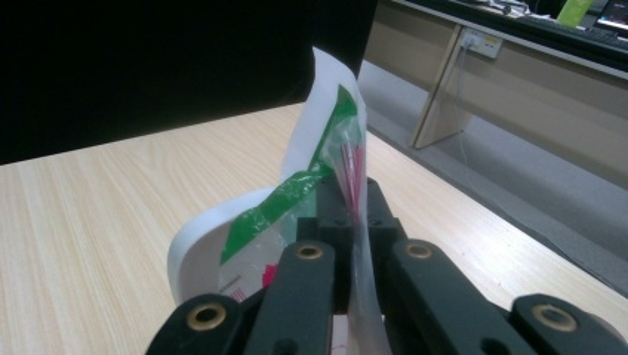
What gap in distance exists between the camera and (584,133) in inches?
52.57

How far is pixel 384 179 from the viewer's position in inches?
19.14

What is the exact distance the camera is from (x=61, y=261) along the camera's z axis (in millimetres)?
298

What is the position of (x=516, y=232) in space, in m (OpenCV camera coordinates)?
(0.279, 0.077, 0.441)

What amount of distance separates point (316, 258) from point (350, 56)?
1312mm

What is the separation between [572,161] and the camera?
1407mm

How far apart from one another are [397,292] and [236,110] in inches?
39.16

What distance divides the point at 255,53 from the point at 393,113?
4.809 feet

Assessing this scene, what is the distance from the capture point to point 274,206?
4.54 inches

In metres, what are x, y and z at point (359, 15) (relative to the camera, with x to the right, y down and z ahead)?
(0.169, -0.599, 1.184)

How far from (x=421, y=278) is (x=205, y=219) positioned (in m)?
0.096

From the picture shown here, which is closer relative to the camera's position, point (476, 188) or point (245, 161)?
point (245, 161)

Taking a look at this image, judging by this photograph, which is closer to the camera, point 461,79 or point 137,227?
point 137,227

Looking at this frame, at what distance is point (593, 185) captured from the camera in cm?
197.4

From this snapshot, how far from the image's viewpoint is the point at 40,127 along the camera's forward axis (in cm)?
67.3

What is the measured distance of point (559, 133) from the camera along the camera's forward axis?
1.403 meters

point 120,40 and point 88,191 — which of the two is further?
point 120,40

